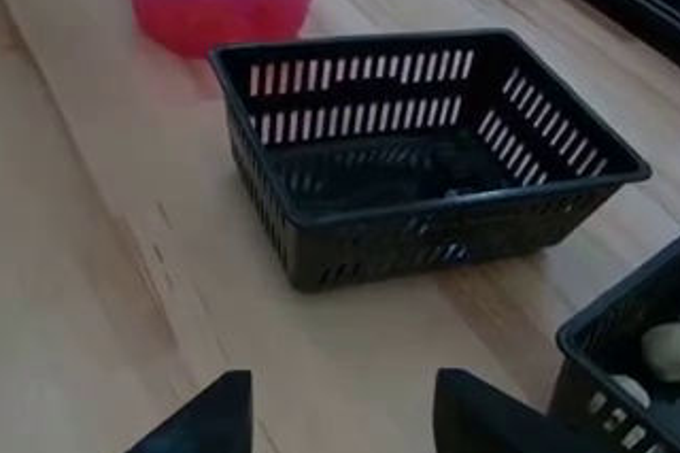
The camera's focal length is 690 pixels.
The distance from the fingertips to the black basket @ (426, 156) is 25.3 centimetres.
